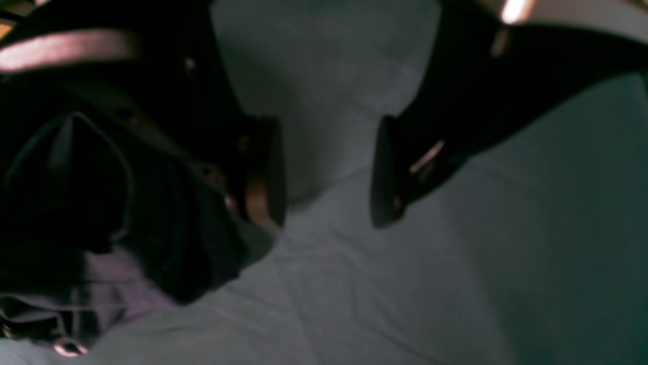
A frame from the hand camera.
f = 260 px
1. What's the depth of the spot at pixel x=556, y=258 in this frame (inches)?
Roughly 7.3 in.
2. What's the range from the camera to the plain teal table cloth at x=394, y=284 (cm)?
Roughly 20.0 cm.
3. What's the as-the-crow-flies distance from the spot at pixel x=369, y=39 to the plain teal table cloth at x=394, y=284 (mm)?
Roughly 178 mm.
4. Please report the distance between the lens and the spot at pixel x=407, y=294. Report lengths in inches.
Roughly 7.9 in.
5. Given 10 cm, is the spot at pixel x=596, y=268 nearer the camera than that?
No.
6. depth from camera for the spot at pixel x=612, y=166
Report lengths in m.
Roughly 0.176 m.
